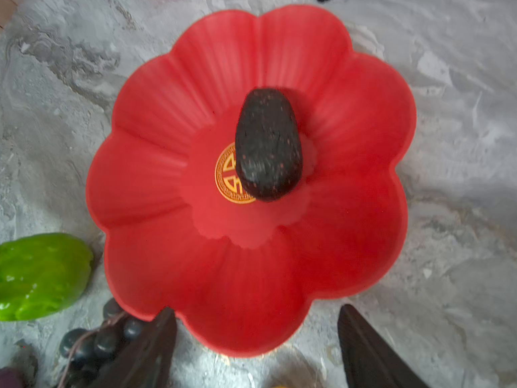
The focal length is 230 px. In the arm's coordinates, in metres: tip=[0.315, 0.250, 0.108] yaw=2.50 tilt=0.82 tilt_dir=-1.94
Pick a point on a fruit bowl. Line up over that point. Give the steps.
Fruit bowl: at (213, 253)
Where the gripper would land: (277, 299)
Offset right in the image ≈ -0.059 m
Offset up in the image ≈ 0.029 m
Image right, in the arm's axes = (cos(yaw), sin(yaw)) = (cos(2.50), sin(2.50)) = (-0.801, 0.598)
Image up, in the arm's axes = (-sin(yaw), cos(yaw)) = (-0.598, -0.801)
Move = offset right × image right + offset up × image up = -0.059 × (-0.801, 0.598) + 0.029 × (-0.598, -0.801) = (0.030, -0.059) m
New position = tip + move = (0.315, 0.250) + (0.030, -0.059) = (0.345, 0.191) m
Length of the move = √(0.030² + (-0.059)²) = 0.066 m
Lined up before the move (within 0.02 m)? 0.066 ≥ 0.02, so no
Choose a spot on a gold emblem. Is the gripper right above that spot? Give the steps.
Gold emblem: at (228, 182)
Where the gripper would land: (277, 299)
Offset right in the image ≈ -0.050 m
Offset up in the image ≈ 0.091 m
Image right, in the arm's axes = (cos(yaw), sin(yaw)) = (cos(2.50), sin(2.50)) = (-0.801, 0.598)
Image up, in the arm's axes = (-sin(yaw), cos(yaw)) = (-0.598, -0.801)
Move = offset right × image right + offset up × image up = -0.050 × (-0.801, 0.598) + 0.091 × (-0.598, -0.801) = (-0.014, -0.103) m
New position = tip + move = (0.315, 0.250) + (-0.014, -0.103) = (0.301, 0.147) m
Length of the move = √((-0.014)² + (-0.103)²) = 0.104 m
Lined up (within 0.02 m)? 0.104 ≥ 0.02, so no
